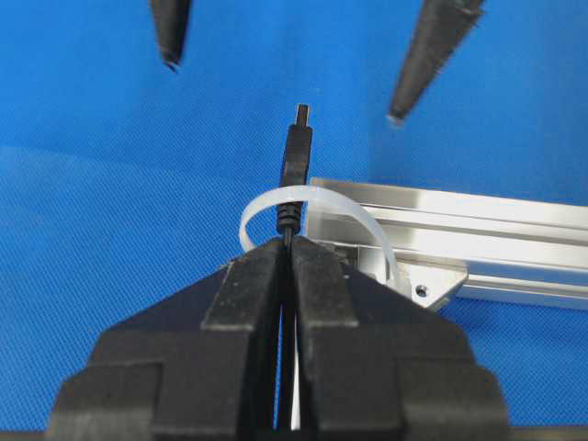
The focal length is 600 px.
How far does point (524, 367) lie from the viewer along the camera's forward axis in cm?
21.3

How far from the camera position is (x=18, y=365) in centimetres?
20.2

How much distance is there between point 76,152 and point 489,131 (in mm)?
185

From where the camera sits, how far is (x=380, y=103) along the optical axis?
283 mm

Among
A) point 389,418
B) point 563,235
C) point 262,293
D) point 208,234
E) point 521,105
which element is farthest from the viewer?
point 521,105

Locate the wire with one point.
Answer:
(296, 152)

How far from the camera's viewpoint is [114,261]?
22.6 cm

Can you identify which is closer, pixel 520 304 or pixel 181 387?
pixel 181 387

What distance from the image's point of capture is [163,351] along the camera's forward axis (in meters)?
0.085

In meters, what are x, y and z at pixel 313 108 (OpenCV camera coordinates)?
(0.011, -0.056, 0.278)

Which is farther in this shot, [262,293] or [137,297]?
[137,297]

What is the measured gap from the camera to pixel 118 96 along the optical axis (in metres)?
0.275

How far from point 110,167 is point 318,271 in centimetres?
15.8

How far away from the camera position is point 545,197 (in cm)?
25.7

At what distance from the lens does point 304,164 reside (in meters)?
0.157

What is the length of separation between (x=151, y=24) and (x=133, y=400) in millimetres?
265

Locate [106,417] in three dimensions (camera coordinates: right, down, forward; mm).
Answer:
(-24, 24, 77)

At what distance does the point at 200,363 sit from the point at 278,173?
17.8 centimetres
